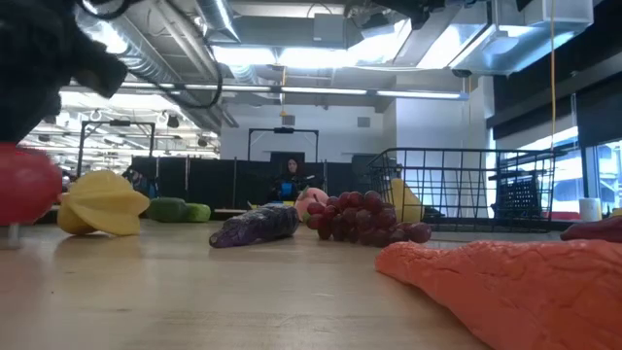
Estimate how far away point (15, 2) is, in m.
0.25
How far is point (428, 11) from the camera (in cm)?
49.4
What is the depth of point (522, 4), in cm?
43.1
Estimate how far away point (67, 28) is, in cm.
27.0
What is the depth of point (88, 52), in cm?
33.9
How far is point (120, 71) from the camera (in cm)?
35.8
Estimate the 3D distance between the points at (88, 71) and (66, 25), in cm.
9.4
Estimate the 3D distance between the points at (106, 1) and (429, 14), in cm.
43.7
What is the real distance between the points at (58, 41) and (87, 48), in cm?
2.5
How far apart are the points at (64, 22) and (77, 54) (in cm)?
7.4
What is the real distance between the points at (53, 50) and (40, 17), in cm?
7.2
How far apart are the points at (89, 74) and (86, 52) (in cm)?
2.8
